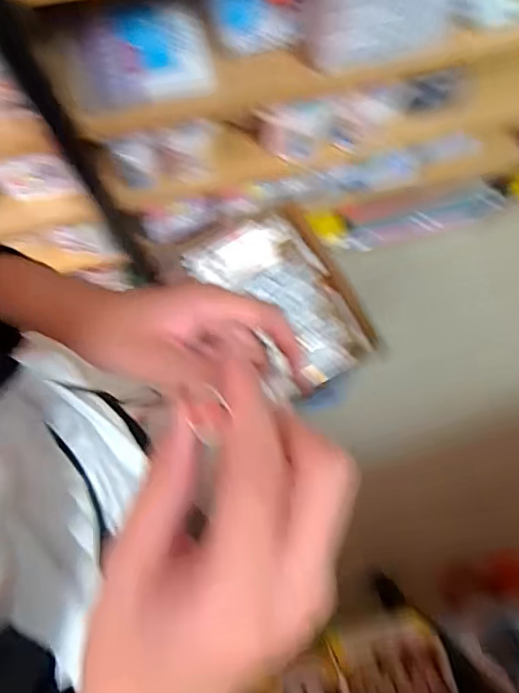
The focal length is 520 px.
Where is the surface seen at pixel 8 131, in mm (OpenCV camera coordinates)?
(-300, -258, 582)

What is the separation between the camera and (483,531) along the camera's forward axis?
1443 mm

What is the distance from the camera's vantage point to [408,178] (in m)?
1.006

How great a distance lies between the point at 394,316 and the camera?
4.157 feet

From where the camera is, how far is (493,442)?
146.5 cm

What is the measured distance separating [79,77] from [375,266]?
888 mm

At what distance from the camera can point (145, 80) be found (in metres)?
0.574

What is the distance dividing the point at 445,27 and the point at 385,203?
25.24 inches

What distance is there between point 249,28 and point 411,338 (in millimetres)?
848

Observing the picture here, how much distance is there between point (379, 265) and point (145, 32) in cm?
86.0

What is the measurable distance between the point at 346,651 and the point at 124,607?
791 mm

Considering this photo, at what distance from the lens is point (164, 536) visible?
18.2 centimetres

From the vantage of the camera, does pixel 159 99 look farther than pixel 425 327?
No

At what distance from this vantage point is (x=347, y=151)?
840 millimetres

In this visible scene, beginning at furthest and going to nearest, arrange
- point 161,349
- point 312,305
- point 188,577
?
point 312,305, point 161,349, point 188,577

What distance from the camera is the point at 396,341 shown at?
4.114ft

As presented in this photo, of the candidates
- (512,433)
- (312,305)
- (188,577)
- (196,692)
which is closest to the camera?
(188,577)

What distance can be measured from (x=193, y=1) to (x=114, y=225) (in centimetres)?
37.4

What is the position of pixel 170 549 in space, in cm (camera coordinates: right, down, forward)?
(-2.9, 6.4, 18.0)

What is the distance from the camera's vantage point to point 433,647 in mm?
845

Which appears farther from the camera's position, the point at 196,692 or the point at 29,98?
the point at 29,98

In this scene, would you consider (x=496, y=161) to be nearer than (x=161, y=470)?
No

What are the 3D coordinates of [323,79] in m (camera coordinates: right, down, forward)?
(0.084, -0.350, 0.640)
